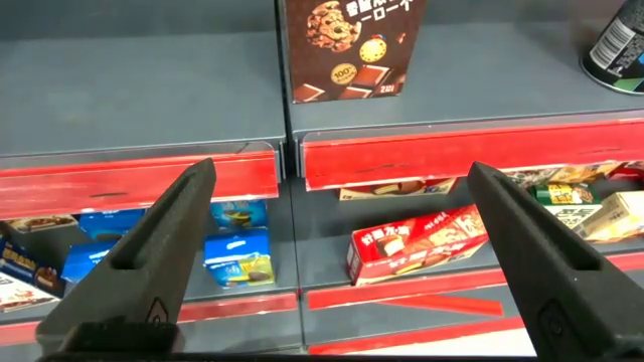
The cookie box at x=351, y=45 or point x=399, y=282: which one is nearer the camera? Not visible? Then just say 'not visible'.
The cookie box at x=351, y=45
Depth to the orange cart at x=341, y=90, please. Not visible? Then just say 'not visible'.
not visible
